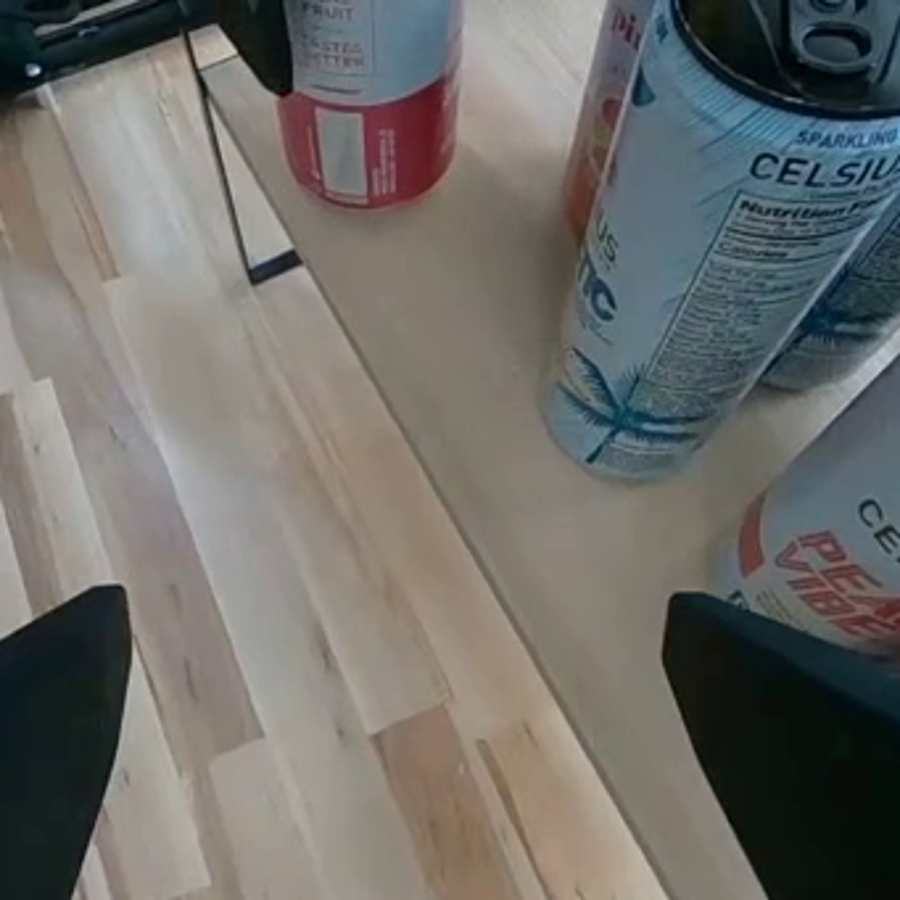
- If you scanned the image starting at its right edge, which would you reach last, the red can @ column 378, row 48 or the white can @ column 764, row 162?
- the red can
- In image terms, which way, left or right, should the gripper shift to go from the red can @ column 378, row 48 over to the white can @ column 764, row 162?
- right
